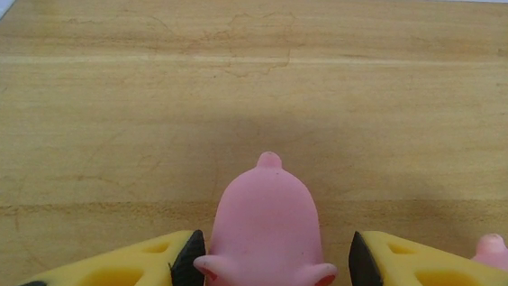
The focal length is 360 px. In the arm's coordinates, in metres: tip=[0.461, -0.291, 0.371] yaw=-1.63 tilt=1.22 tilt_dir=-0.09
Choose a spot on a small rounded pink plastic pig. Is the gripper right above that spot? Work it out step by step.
Small rounded pink plastic pig: pixel (263, 268)
Where the gripper would land: (278, 226)
Gap right in the picture ≈ -0.004 m
Gap up in the picture ≈ -0.014 m
Picture right, in the arm's axes = (cos(yaw), sin(yaw)) = (cos(-1.63), sin(-1.63)) = (-0.059, -0.998)
Picture up, in the arm's axes = (-sin(yaw), cos(yaw)) = (0.998, -0.059)
Move = gap right × picture right + gap up × picture up = -0.004 × (-0.059, -0.998) + (-0.014) × (0.998, -0.059) = (-0.014, 0.005) m
New position = tip + move = (0.461, -0.291) + (-0.014, 0.005) = (0.447, -0.286) m
Length of the move = √((-0.014)² + 0.005²) = 0.015 m
Lined up (within 0.02 m)? 0.015 < 0.02, so yes
